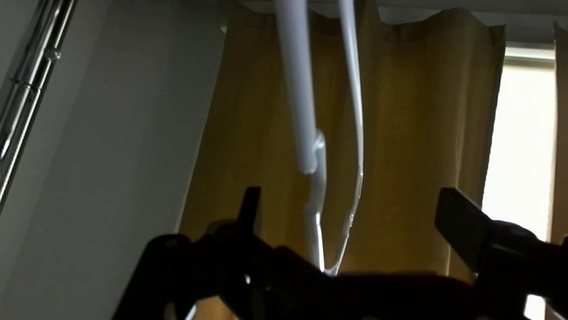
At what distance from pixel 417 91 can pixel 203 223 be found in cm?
83.2

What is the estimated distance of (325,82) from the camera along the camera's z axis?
44.80 inches

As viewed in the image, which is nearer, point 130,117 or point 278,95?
point 278,95

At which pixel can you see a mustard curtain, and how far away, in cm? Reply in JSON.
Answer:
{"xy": [399, 169], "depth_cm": 104.3}

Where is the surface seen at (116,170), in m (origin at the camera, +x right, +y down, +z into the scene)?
(-0.698, 0.036, 1.333)

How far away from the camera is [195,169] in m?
1.101

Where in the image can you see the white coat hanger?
(298, 88)

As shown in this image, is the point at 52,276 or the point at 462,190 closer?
the point at 462,190

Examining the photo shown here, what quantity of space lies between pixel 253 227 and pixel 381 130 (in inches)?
39.80

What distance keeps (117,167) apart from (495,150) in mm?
1424

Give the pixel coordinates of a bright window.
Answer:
[523,155]

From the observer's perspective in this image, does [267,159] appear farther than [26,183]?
No

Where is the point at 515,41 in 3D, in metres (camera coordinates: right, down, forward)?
(0.788, -0.411, 1.119)

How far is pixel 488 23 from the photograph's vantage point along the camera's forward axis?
115.2cm

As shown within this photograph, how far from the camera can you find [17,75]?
0.246m

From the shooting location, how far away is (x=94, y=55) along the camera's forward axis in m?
1.477

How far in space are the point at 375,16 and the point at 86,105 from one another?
1251mm

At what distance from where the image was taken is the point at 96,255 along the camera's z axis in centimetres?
126.2

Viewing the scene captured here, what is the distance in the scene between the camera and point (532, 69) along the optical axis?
3.725 feet

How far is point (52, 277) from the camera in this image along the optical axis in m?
1.275
